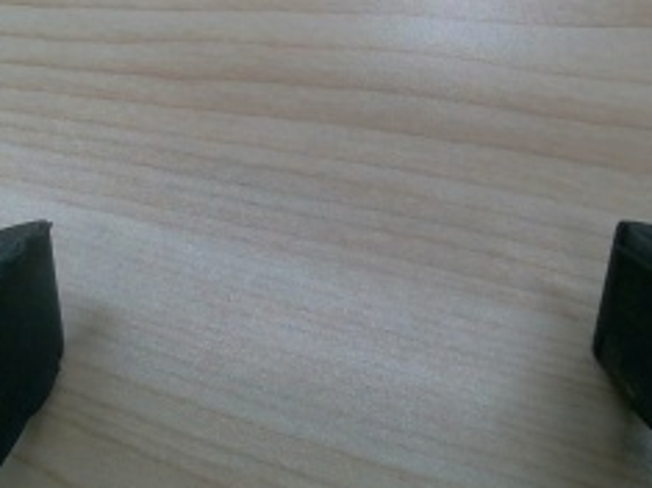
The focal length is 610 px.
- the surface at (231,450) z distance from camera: 9.3 centimeters.
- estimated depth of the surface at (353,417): 9.7 centimeters.
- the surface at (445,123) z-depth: 12.2 centimeters.
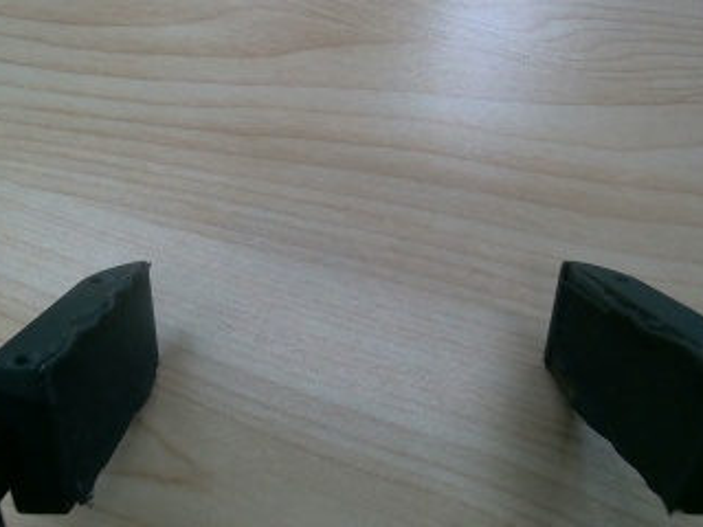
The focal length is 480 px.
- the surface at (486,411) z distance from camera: 10.0 centimeters.
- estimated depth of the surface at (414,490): 9.2 centimeters.
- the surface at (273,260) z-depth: 11.2 centimeters.
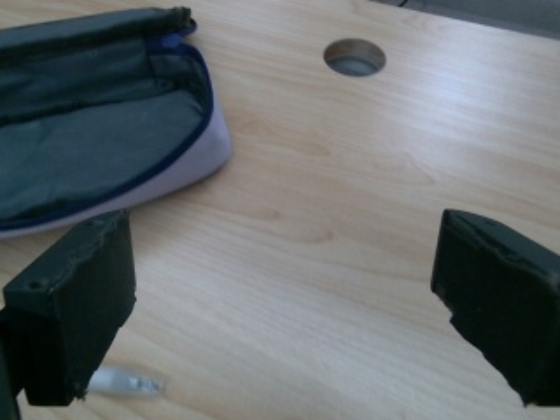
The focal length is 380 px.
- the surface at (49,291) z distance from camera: 6.1 centimeters.
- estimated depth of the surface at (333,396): 17.8 centimeters.
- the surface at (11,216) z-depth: 21.1 centimeters.
